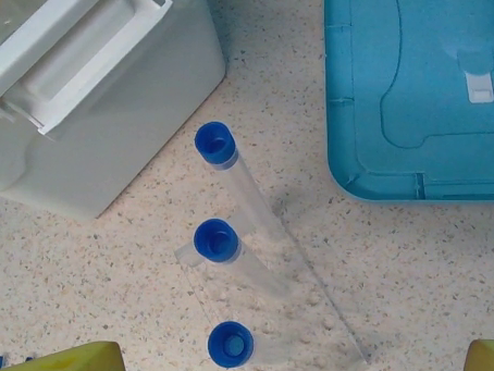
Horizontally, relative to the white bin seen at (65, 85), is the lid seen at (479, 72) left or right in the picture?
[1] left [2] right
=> 2
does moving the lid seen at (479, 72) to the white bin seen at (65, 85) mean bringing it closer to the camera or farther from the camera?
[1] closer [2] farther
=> 1
